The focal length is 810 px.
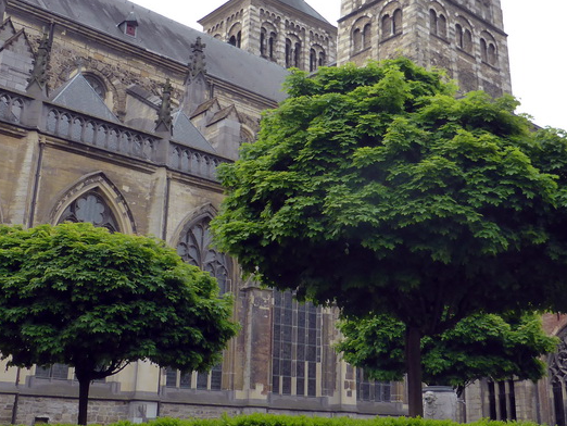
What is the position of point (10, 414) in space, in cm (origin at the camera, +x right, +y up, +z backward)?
(-566, -420, -1782)

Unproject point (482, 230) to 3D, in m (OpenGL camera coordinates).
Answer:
(2.79, -0.25, -11.13)

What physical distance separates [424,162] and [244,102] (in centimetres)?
2364

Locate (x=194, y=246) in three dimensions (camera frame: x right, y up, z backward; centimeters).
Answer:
(-240, -90, -2269)

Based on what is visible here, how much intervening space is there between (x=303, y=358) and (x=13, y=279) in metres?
11.9

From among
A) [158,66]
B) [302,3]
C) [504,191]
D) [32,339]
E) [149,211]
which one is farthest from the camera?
[302,3]

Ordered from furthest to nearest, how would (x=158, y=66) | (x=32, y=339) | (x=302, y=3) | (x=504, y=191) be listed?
1. (x=302, y=3)
2. (x=158, y=66)
3. (x=32, y=339)
4. (x=504, y=191)

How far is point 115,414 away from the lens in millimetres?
19683

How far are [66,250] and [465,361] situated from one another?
984 centimetres

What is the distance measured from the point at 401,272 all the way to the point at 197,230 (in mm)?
11730

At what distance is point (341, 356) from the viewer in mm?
23440

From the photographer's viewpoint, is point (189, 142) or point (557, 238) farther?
point (189, 142)

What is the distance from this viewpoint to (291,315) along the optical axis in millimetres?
24202

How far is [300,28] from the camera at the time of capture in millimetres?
49148

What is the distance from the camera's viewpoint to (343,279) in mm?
12270

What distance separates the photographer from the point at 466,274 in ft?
39.4

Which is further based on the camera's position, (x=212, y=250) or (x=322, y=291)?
(x=212, y=250)

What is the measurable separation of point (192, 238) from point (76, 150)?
13.2 feet

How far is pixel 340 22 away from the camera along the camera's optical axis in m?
42.2

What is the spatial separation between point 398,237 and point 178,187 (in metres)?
11.9

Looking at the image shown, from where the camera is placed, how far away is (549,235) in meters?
11.8

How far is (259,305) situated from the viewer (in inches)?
909

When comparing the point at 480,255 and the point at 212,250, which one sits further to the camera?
the point at 212,250
